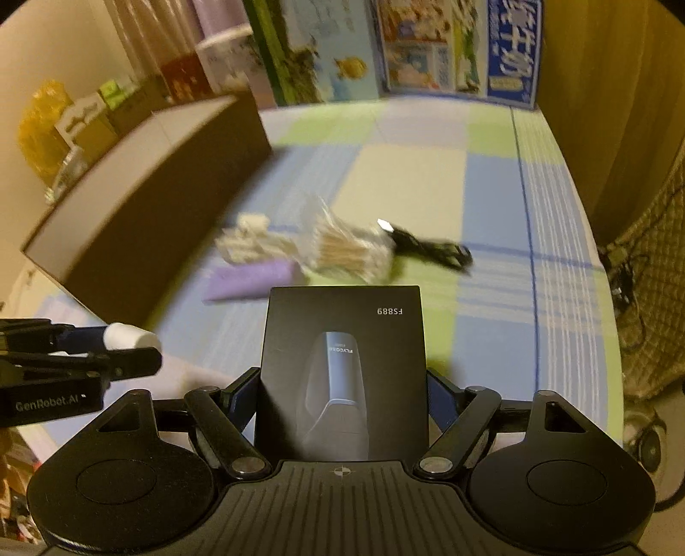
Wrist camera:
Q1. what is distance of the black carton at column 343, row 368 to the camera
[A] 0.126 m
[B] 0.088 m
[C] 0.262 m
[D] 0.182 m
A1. A

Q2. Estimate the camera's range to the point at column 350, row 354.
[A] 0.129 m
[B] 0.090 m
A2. A

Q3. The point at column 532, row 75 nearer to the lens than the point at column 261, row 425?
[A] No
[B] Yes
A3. A

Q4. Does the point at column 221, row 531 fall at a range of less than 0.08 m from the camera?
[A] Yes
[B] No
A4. A

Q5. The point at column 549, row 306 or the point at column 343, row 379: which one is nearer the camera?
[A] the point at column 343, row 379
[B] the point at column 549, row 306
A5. A

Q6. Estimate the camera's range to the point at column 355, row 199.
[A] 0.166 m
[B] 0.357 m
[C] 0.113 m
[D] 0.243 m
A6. B

